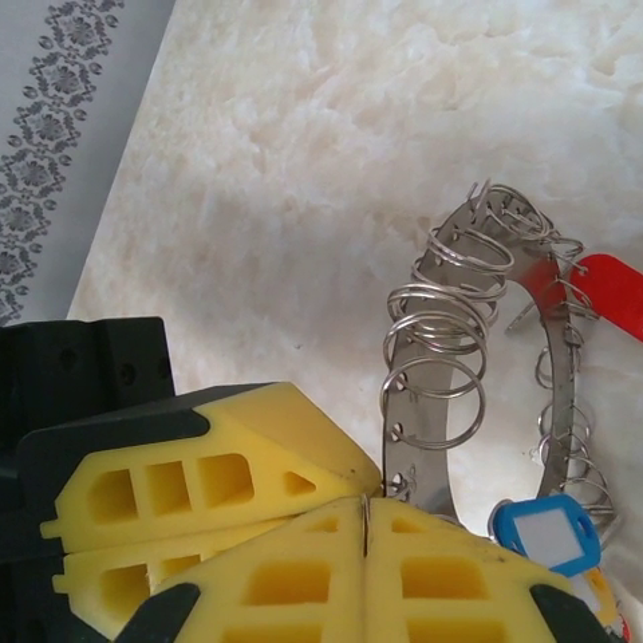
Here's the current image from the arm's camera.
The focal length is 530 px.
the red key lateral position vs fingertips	Right by 109 millimeters.
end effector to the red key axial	129 millimeters.
